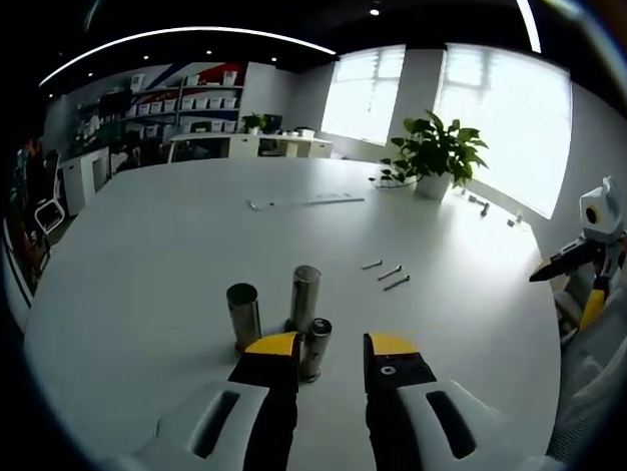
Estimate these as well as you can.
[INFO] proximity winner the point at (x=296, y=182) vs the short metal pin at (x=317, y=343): short metal pin at (x=317, y=343)
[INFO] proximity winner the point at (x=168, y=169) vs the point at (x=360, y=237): point at (x=360, y=237)
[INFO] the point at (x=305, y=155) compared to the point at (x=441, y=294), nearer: point at (x=441, y=294)
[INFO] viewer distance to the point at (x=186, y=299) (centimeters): 17.6
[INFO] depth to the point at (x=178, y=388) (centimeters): 9.9
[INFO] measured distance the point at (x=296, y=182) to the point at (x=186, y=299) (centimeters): 47.2
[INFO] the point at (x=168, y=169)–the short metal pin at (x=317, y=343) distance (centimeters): 77.5
